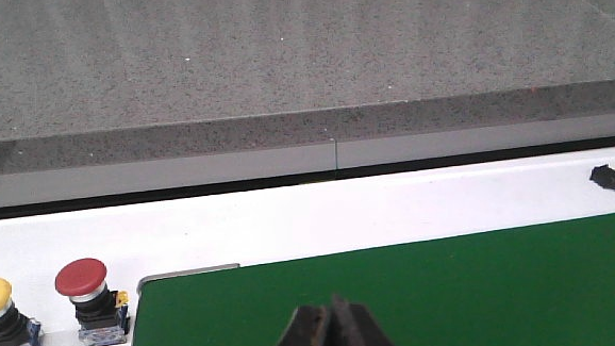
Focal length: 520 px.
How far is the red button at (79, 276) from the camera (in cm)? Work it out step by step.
Real span ≈ 3.7 cm
Opposite edges: (56, 276), (104, 276)
Apparent span = 104 − 56 = 48 px
Depth = focal length × real span ÷ apparent span = 520 × 3.7 ÷ 48 = 40.1 cm
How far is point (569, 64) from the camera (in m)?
0.586
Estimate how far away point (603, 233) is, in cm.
42.3
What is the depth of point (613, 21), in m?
0.669
